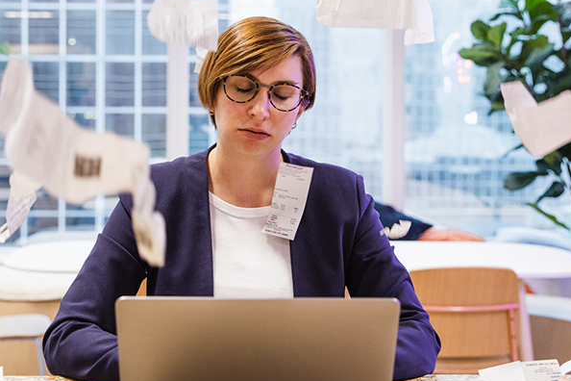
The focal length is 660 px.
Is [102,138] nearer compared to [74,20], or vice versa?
[102,138]

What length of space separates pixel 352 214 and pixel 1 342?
2.49 m

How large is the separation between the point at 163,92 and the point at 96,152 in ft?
11.5

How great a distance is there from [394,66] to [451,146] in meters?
0.61

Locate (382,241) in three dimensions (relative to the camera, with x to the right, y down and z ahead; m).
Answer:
(0.20, 0.10, 1.36)

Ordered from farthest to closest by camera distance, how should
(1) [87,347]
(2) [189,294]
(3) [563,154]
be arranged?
(3) [563,154], (2) [189,294], (1) [87,347]

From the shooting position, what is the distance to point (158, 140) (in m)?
4.05

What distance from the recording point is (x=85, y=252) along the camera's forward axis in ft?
8.52

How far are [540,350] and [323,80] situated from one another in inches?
77.6

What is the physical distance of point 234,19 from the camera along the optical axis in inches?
159

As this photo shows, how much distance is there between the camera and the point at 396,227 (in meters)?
2.29

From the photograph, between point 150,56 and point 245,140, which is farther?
point 150,56

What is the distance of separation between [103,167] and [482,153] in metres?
3.85

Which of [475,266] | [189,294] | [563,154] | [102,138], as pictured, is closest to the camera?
[102,138]

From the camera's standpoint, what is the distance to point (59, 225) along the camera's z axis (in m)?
3.93

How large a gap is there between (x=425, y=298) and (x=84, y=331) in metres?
1.18

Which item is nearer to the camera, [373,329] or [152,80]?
[373,329]

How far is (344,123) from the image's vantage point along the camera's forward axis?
4172mm

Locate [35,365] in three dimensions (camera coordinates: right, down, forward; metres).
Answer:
(-1.23, 0.86, 3.16)

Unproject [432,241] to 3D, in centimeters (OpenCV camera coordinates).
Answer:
(61, 21, 281)

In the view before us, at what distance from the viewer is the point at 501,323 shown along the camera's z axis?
2.03 m

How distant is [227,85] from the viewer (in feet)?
4.25

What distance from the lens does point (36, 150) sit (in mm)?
623
